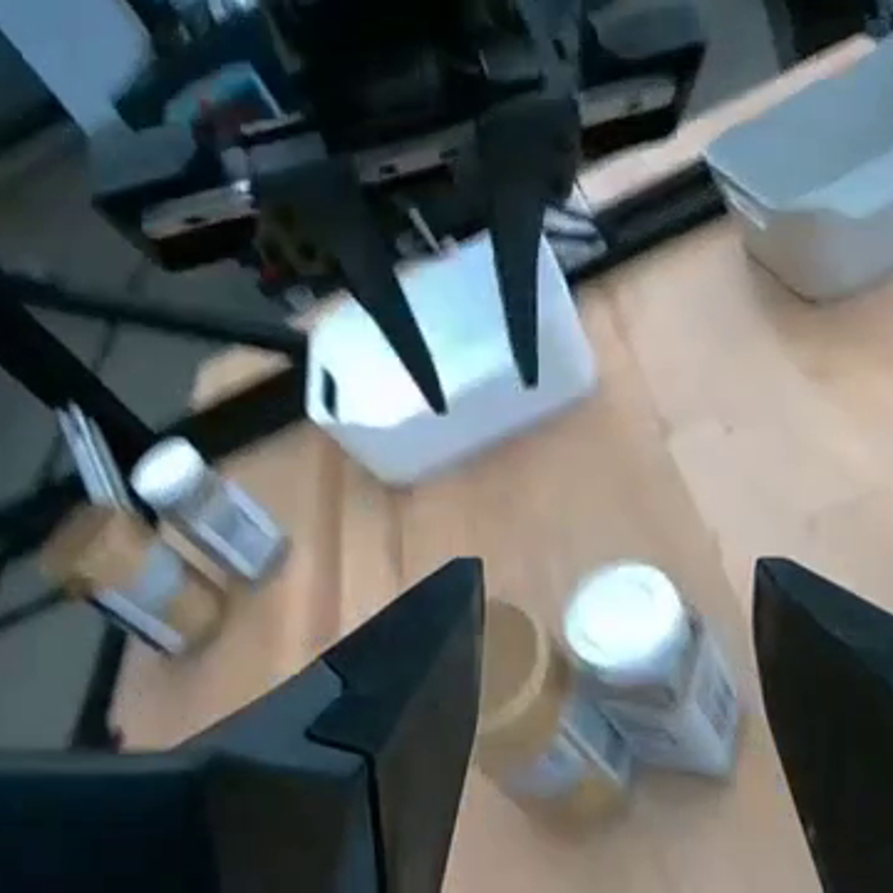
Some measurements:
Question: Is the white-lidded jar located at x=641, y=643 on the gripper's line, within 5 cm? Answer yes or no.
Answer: no

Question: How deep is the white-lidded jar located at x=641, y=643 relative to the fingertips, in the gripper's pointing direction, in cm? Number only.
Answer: 15.0

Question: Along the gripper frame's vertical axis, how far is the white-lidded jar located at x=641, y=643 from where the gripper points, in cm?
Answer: 11.1 down

